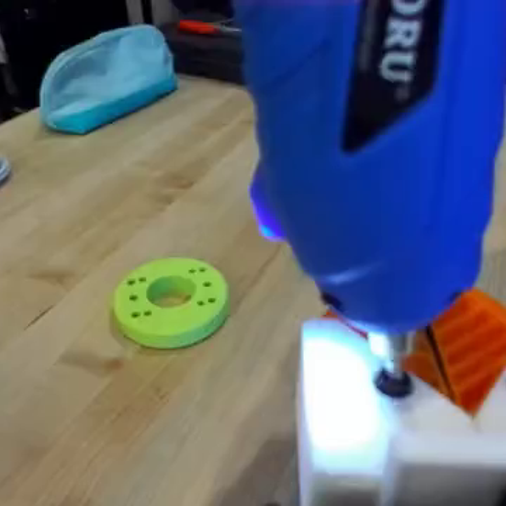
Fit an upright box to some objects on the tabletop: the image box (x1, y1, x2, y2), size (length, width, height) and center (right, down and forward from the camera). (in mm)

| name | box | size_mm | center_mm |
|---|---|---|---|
| green round disc | [112, 259, 229, 349] | [85, 79, 20] | [-63, 42, 401] |

